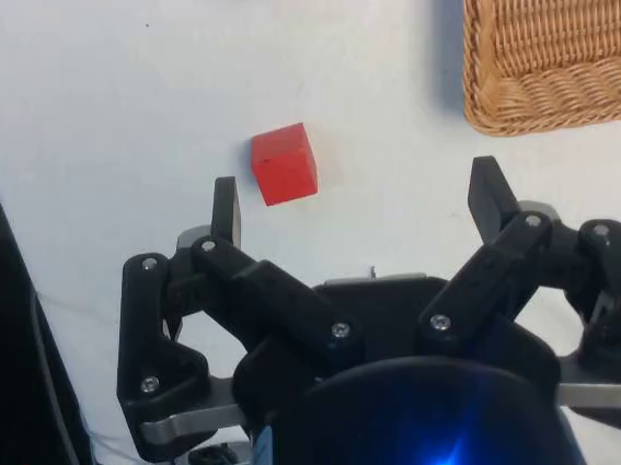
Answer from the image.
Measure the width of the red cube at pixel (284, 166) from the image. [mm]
about 54 mm

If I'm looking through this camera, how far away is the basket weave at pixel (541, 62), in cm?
about 55.8 cm

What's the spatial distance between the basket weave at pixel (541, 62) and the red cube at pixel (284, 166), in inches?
about 9.0 in

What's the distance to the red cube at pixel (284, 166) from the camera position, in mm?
about 587 mm

